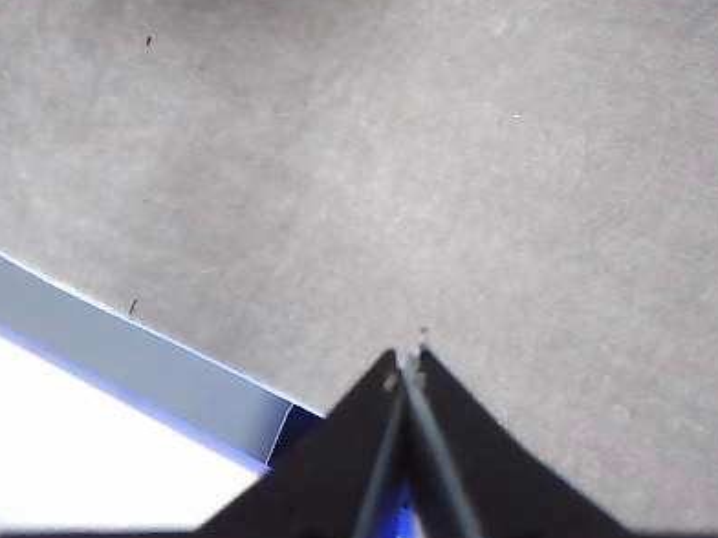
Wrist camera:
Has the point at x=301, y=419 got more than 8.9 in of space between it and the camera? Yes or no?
yes
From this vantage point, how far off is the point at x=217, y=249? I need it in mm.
around 456 mm
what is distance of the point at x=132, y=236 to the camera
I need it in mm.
around 479 mm
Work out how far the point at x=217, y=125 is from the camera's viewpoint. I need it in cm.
around 46.7 cm
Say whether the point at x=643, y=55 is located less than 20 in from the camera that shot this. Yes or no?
yes
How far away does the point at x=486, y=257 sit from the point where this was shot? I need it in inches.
around 15.6 in
